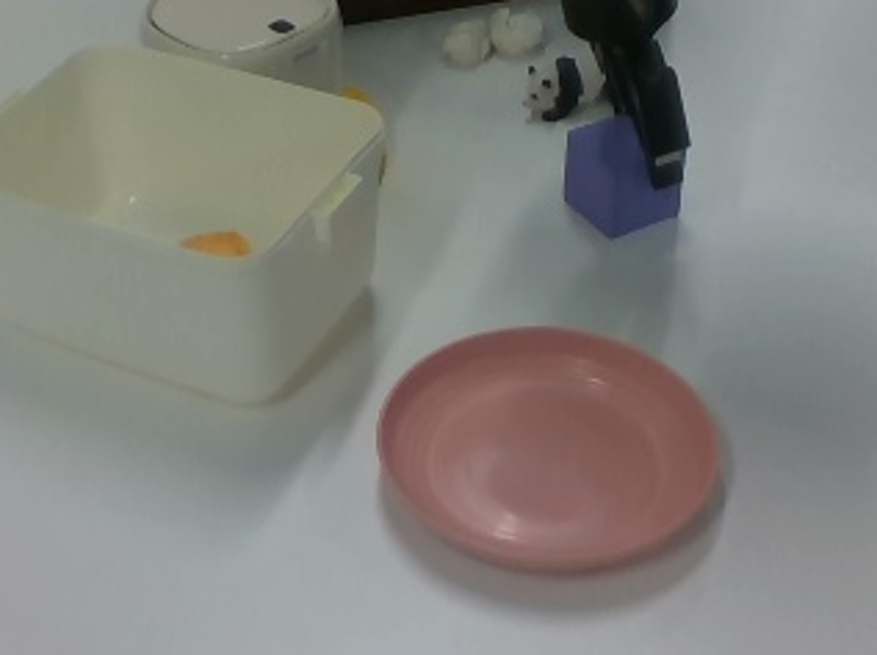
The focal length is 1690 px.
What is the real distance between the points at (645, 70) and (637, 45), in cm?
1.7
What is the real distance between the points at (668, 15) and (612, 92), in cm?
12.6
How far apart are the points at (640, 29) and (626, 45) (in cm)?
1.4
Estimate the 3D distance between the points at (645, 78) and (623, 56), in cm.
2.8
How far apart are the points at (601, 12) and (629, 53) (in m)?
0.036
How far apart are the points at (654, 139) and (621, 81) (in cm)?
5.0
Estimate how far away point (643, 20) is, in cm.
107.5
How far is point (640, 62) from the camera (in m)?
1.093
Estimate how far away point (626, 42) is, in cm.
108.3
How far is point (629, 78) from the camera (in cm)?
109.9
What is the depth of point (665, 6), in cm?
107.9
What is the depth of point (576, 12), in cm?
108.4
